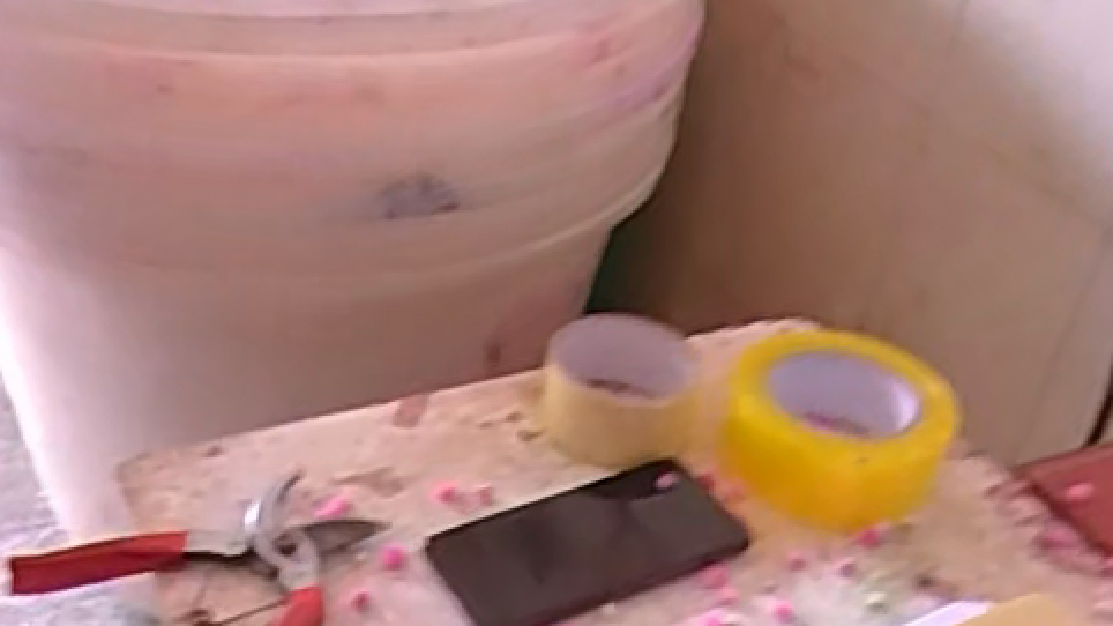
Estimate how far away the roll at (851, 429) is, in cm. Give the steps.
Edge pixels: (715, 426), (960, 426)
Physical size: about 13.7 cm
Apparent size = 960 - 715 = 245 px
Focal length: about 1330 px
Distance = focal length * physical size / apparent size = 1330 * 13.7 / 245 = 74.4 cm
